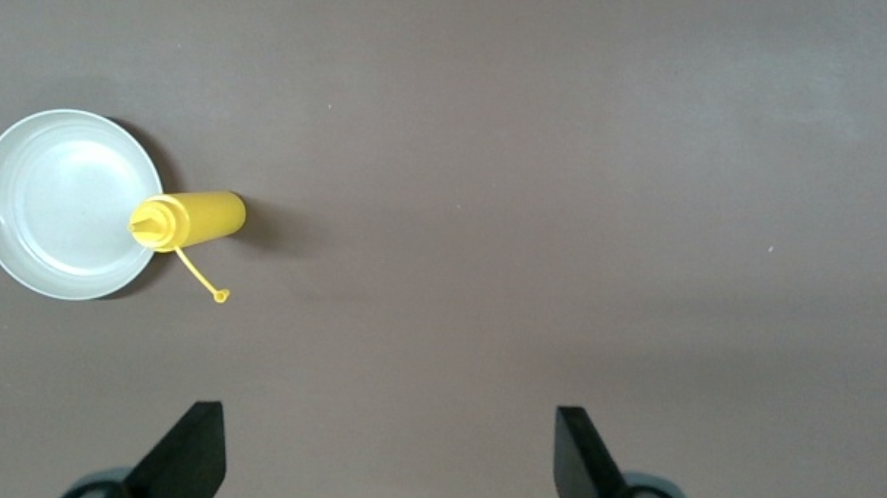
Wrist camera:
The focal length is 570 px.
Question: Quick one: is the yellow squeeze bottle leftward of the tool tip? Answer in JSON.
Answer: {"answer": true}

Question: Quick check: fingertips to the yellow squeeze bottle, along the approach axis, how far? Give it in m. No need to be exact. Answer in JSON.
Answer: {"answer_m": 0.29}

